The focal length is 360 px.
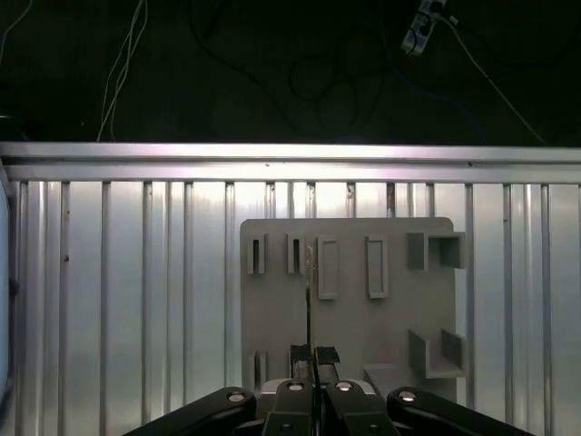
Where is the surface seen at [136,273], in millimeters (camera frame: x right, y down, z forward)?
(-147, 49, 347)

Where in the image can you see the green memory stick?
(310, 300)

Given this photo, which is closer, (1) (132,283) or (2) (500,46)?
(1) (132,283)

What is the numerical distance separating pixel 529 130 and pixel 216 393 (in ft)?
4.732

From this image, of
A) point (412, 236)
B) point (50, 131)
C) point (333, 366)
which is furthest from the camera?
point (50, 131)

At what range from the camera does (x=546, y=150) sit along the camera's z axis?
1.186 ft

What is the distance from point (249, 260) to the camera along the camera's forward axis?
0.322 meters

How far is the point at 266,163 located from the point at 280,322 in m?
0.155

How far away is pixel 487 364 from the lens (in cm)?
35.5

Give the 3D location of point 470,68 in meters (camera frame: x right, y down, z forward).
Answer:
(0.621, -0.529, 1.217)

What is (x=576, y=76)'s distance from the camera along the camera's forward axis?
1227 millimetres

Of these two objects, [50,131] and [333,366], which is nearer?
[333,366]

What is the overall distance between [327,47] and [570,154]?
1002 millimetres

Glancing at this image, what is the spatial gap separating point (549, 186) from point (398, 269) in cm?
18.1

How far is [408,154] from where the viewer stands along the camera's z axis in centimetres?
35.7

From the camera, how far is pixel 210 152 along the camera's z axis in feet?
1.153

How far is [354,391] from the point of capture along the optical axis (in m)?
0.112

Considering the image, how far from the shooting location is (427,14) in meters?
1.195
